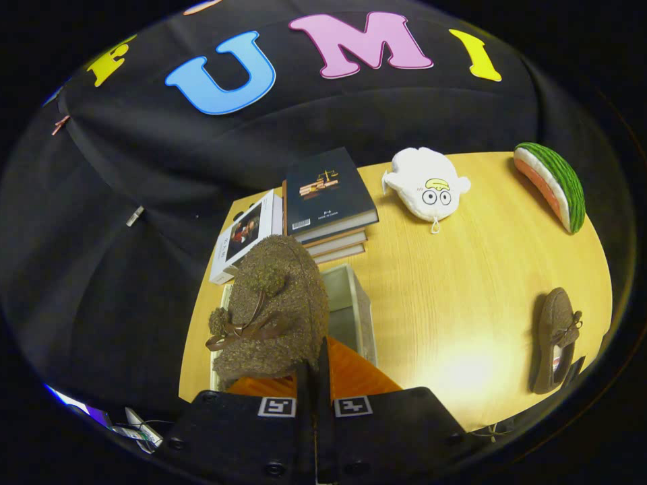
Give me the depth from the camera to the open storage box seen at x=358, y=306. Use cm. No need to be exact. 24 cm
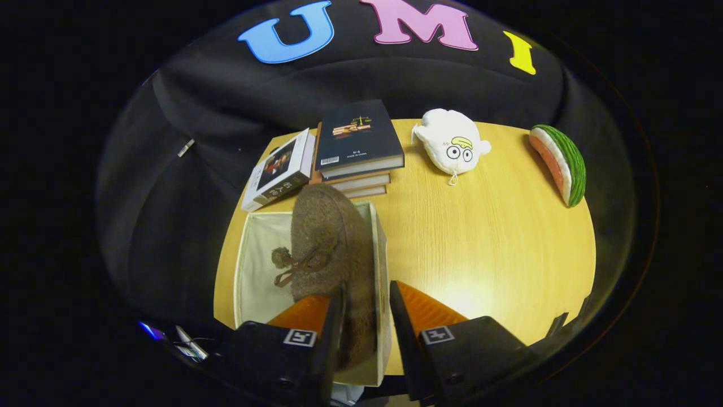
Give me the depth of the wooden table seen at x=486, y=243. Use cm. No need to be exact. 32 cm
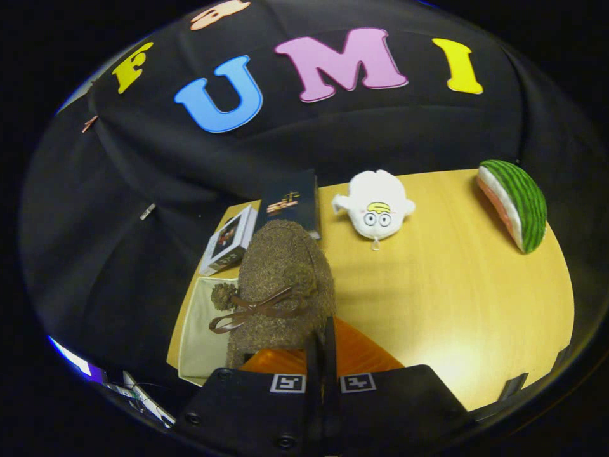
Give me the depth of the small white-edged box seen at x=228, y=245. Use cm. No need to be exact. 57 cm
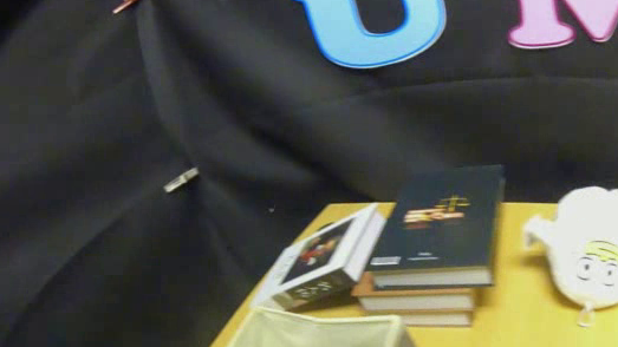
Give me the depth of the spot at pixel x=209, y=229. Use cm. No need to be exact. 117 cm
